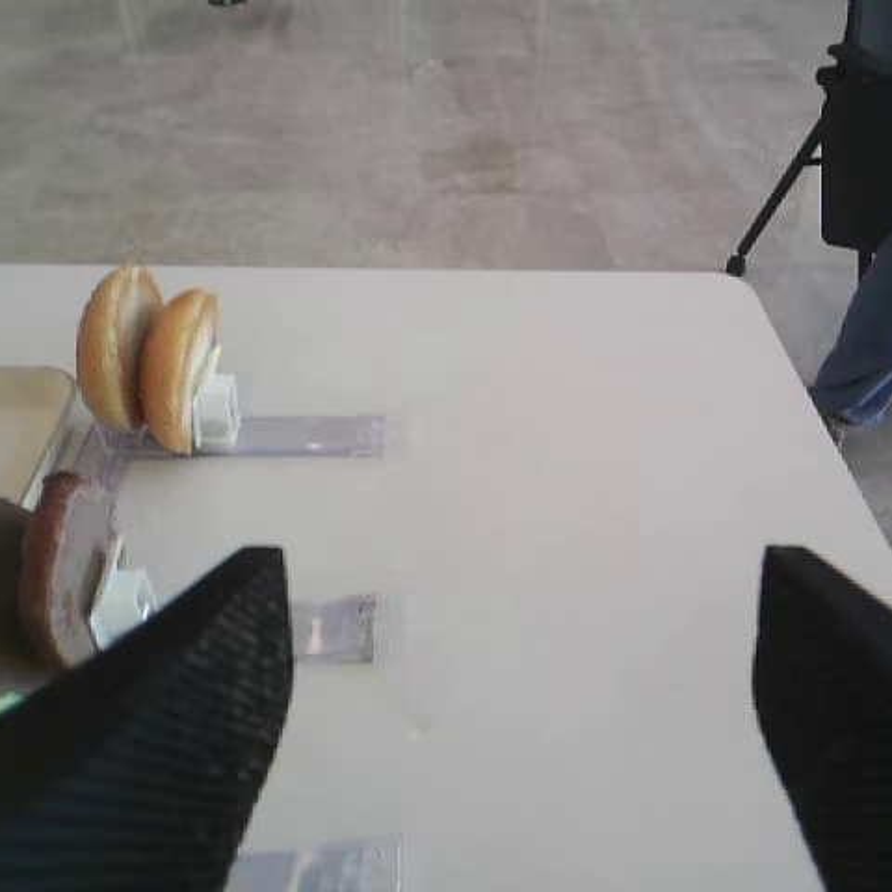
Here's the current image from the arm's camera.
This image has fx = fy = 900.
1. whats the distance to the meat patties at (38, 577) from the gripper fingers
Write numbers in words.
Thirty-one centimetres.
